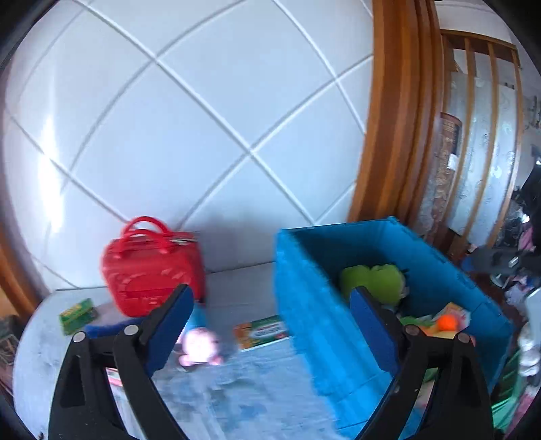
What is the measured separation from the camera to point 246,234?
2.460ft

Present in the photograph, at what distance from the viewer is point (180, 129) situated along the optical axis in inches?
19.40

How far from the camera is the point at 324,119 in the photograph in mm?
647

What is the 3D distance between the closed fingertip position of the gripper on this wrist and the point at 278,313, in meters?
0.51

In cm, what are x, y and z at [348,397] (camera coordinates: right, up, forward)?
(12.9, -27.5, 23.5)

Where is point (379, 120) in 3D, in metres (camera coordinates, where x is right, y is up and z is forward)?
(0.397, 0.388, 0.600)

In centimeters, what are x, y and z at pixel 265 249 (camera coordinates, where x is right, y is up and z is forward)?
(-1.6, -8.5, 82.1)

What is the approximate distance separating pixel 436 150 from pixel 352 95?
640mm

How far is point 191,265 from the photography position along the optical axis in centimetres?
48.3

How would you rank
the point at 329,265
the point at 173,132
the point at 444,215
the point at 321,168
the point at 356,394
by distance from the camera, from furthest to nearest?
the point at 444,215
the point at 321,168
the point at 329,265
the point at 173,132
the point at 356,394

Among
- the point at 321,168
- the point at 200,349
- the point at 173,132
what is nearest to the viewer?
the point at 200,349

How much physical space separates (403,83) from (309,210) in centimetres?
67.3

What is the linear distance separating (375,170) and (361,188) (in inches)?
3.59

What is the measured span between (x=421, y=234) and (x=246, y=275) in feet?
3.52

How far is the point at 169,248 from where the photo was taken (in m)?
0.47

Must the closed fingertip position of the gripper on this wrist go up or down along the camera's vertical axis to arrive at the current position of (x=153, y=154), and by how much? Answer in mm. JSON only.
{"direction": "up", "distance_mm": 243}

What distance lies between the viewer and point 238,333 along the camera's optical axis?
0.51 meters

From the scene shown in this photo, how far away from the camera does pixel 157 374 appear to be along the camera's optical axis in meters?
0.37

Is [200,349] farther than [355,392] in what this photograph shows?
Yes

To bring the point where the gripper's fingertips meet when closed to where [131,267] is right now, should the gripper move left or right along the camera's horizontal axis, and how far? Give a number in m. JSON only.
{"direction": "left", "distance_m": 0.341}

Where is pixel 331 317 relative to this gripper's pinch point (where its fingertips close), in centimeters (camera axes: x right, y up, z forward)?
(9.9, -10.8, 16.9)

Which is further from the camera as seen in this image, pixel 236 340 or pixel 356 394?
pixel 236 340

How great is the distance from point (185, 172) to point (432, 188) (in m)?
1.24

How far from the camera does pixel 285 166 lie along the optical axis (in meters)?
0.68

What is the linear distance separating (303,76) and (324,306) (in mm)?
659

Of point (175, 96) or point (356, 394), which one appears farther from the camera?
point (175, 96)

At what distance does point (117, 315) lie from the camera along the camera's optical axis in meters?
0.50
